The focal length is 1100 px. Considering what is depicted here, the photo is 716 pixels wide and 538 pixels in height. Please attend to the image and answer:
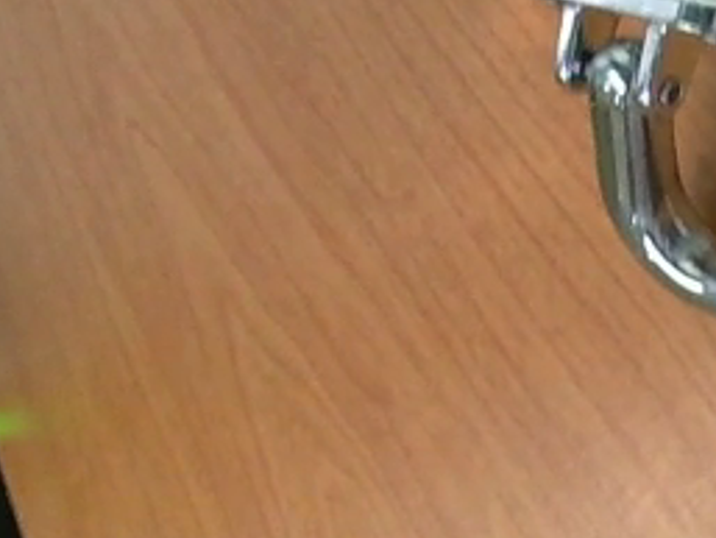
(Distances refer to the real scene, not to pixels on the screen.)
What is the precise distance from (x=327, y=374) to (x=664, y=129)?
0.106m

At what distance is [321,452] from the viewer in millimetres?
232

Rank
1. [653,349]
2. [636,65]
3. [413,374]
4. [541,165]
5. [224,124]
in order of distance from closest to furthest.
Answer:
[636,65], [653,349], [541,165], [413,374], [224,124]

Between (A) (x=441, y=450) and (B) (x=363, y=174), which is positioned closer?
(A) (x=441, y=450)

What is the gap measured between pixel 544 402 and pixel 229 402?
0.096 meters

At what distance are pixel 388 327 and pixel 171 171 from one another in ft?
0.298

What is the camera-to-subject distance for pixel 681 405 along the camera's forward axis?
0.539 ft

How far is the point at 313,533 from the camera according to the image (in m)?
0.233

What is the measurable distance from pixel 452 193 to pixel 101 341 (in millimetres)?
139

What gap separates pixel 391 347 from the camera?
216 mm

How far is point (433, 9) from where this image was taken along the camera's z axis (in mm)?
211

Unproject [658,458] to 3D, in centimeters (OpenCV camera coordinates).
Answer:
(4.7, 3.0, 16.7)

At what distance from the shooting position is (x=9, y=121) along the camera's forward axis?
35.7 centimetres

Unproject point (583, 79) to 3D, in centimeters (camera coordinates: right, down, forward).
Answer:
(3.1, -2.6, 14.9)

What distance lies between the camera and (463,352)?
201mm

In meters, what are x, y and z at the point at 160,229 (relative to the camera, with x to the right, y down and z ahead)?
(-0.049, -0.009, 0.285)

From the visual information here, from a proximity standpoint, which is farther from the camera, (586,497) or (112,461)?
(112,461)

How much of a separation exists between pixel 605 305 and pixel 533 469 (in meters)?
0.032

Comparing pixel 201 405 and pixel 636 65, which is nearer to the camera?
pixel 636 65

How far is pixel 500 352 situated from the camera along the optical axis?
194mm

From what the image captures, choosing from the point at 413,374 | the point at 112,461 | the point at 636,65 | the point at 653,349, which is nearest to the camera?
the point at 636,65

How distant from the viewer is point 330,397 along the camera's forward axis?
0.230 meters

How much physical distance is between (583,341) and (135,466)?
0.152 meters
